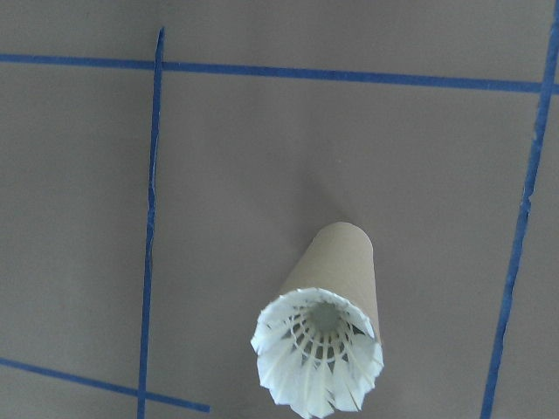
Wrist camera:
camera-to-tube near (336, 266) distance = 28.5 centimetres
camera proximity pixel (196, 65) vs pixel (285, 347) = Pixel (285, 347)
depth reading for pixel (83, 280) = 50.6 centimetres
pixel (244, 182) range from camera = 44.9 centimetres
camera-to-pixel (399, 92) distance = 40.5 centimetres
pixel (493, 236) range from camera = 40.6 centimetres
